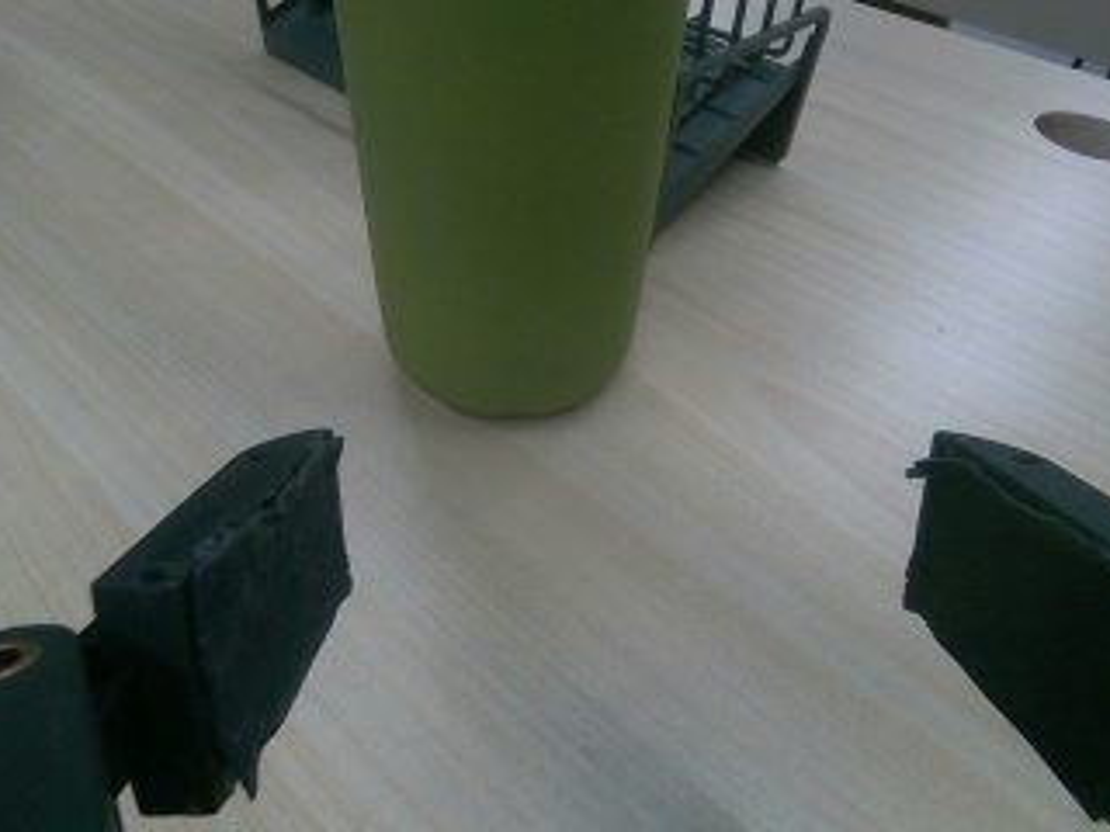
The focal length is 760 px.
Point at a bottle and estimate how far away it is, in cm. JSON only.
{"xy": [508, 192], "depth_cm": 15.3}
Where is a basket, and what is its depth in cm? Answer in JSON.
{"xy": [733, 84], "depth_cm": 27.5}
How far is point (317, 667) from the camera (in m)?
0.154
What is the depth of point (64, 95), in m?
0.318
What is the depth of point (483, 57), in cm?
13.4
